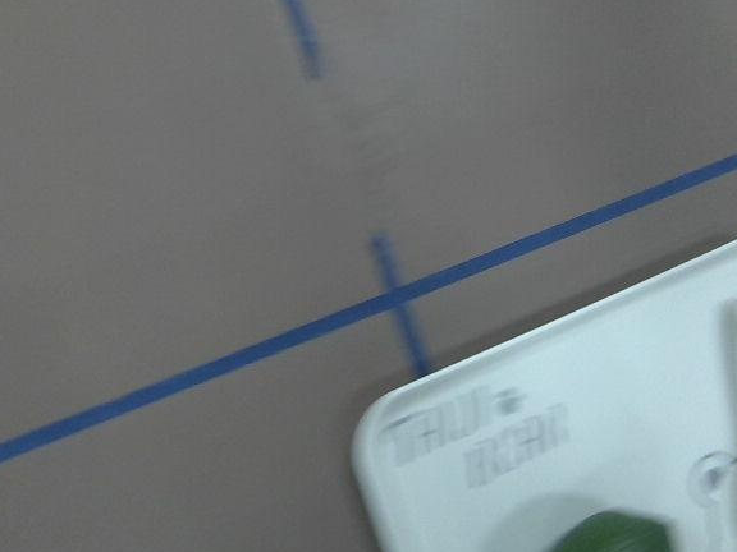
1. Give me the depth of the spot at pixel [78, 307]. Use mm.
Approx. 305 mm.
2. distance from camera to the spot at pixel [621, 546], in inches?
Approx. 12.7 in.
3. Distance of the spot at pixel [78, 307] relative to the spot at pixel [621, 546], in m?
Approx. 0.315 m.
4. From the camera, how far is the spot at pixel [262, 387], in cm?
Approx. 31.6 cm.
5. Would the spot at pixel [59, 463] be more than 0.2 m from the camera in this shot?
Yep.
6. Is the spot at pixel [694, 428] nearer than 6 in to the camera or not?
Nope.
